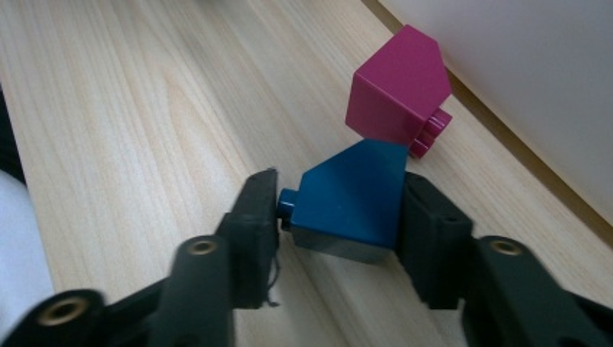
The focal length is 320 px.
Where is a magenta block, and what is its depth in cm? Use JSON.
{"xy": [401, 90], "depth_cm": 10.2}
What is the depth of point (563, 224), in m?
0.116
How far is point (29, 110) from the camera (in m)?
0.139
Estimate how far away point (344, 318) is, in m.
0.104
